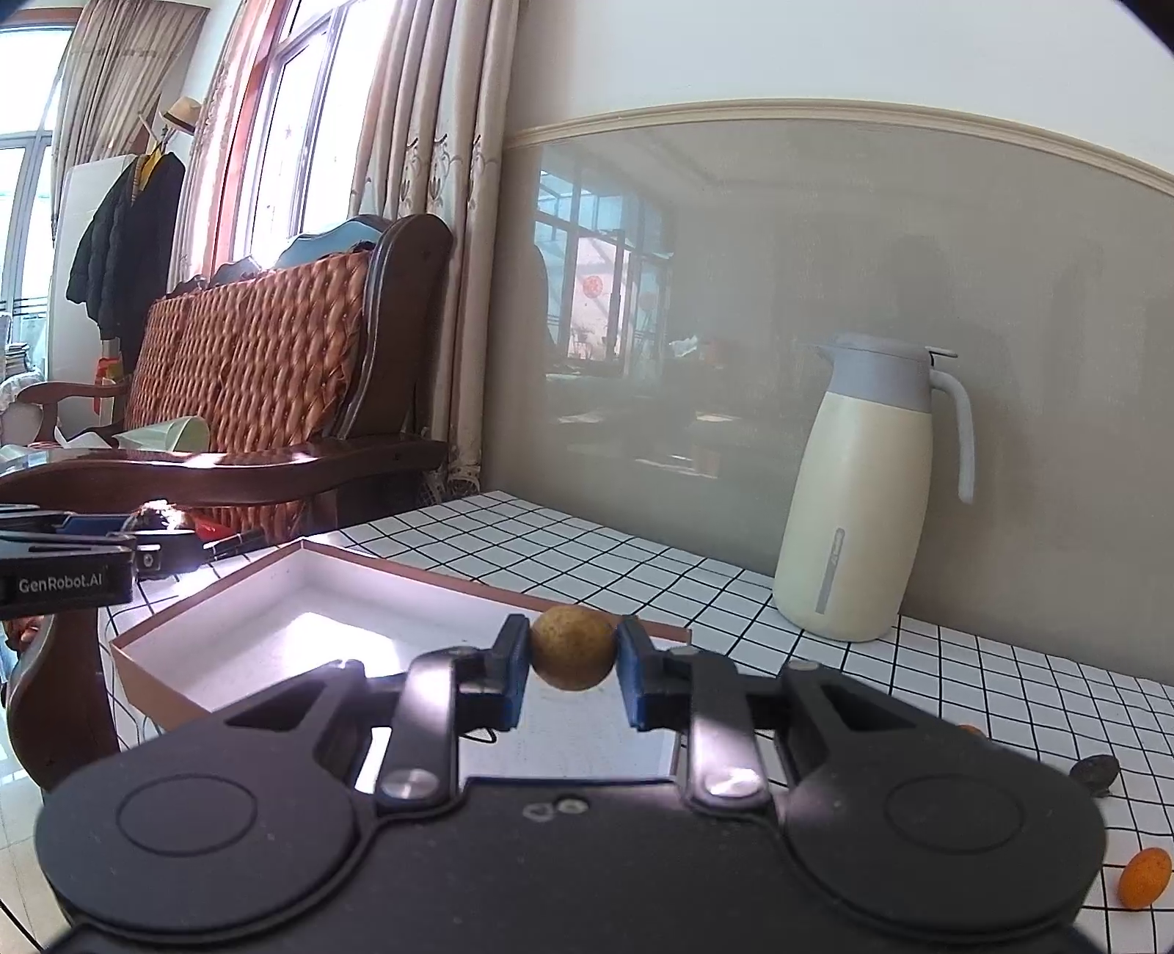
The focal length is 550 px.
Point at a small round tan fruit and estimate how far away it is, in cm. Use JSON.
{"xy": [573, 646], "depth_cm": 12.4}
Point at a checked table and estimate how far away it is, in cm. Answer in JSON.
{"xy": [991, 698], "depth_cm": 34.4}
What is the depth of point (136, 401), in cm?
139.6
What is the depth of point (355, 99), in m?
1.118
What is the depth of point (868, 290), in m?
0.495
